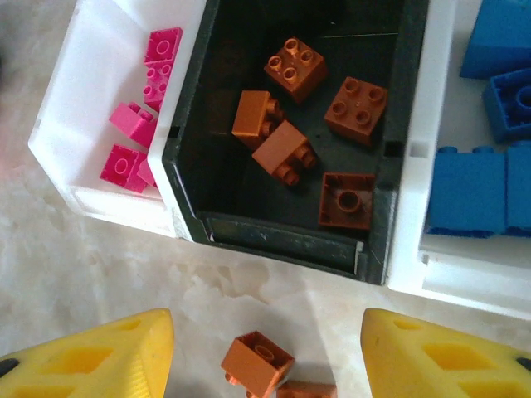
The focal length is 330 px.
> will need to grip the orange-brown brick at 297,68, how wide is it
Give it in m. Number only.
0.036
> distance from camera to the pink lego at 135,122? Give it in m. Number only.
0.255
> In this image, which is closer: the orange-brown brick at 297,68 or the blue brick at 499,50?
blue brick
